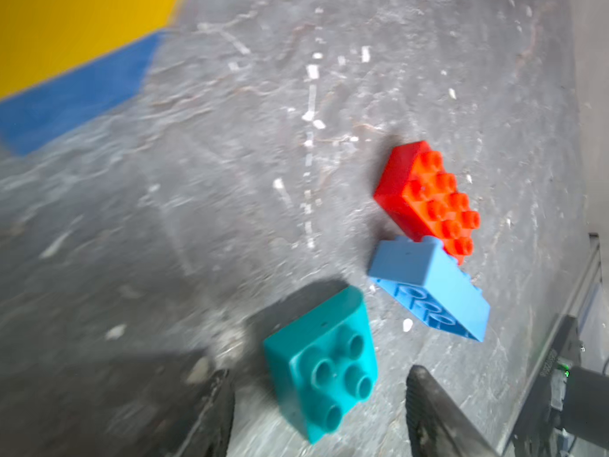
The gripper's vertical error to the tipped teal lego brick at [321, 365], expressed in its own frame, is 5 mm up.
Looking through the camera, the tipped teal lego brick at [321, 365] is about 97 mm away.
